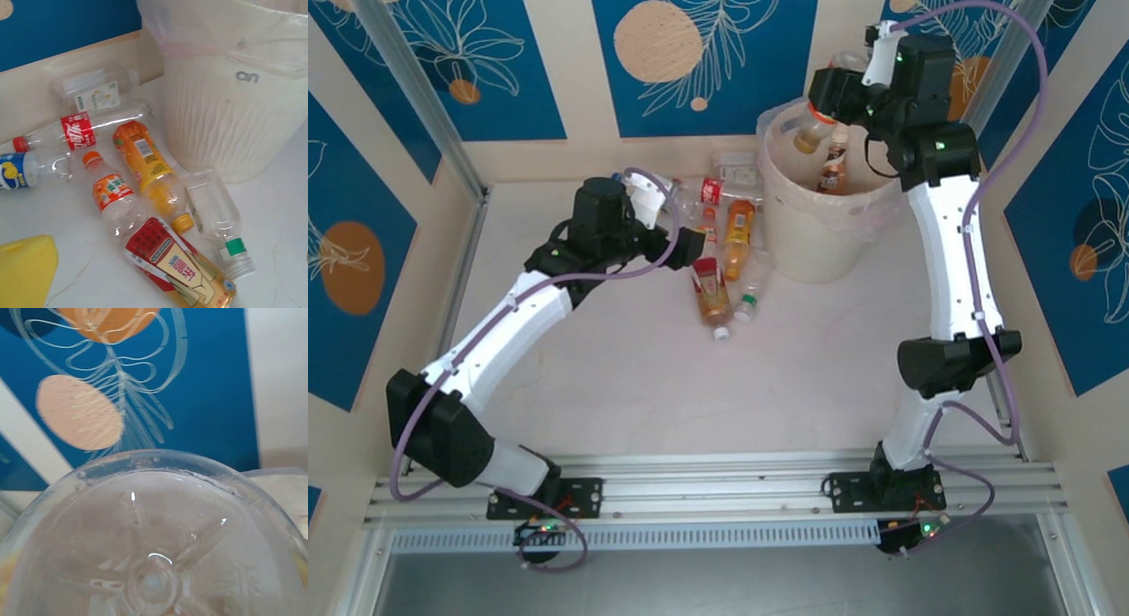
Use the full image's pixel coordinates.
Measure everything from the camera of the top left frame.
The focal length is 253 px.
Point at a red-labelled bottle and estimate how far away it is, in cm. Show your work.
Location: (76, 131)
Edges: (14, 147), (150, 113)
Span in the image = √((150 - 14)² + (147 - 113)²) = 140 px
Real span ≈ 23.4 cm
Depth = focal length · real span / span in the image = 253 · 23.4 / 140 = 42.3 cm
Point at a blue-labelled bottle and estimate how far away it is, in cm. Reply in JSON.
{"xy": [1, 176], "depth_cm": 36.2}
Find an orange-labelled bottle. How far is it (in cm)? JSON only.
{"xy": [142, 157], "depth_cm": 39.5}
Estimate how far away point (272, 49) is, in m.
0.225
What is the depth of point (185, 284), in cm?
28.7
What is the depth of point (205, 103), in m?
0.310
